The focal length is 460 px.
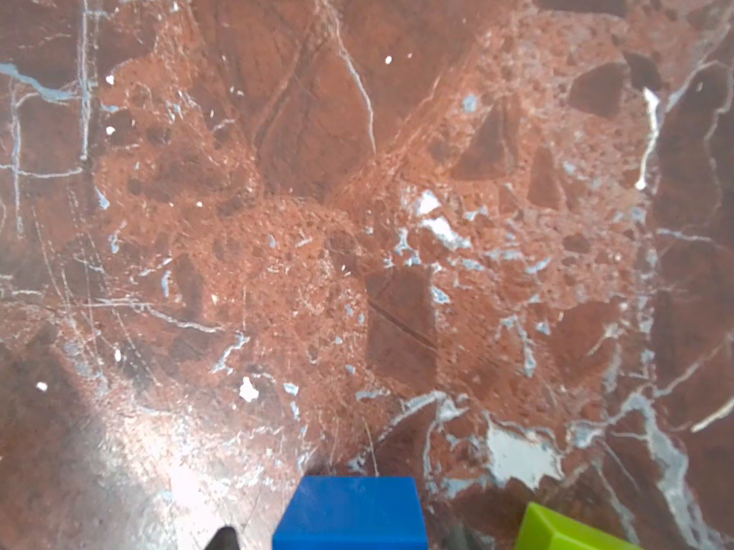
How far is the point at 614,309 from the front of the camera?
0.429ft

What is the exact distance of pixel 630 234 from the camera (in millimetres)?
132

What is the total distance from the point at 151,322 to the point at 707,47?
17.7 cm

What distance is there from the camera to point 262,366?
132mm

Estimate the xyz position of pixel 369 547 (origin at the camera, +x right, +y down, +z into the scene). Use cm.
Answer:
(0.0, 4.8, 8.6)

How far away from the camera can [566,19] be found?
13.9cm

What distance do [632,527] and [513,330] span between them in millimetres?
57

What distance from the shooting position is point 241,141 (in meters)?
0.139

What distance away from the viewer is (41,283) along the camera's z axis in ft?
0.450

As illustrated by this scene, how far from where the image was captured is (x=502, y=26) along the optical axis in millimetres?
139

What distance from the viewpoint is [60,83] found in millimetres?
143

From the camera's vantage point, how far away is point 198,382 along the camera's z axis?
133mm

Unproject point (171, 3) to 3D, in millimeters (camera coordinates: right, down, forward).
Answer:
(-63, -80, 144)

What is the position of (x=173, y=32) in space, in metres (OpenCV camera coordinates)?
(-0.061, -0.071, 0.143)

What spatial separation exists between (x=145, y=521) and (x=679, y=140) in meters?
0.183

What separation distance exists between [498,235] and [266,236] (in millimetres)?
68

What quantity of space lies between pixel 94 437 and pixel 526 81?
0.161m

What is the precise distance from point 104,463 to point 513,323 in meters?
0.126
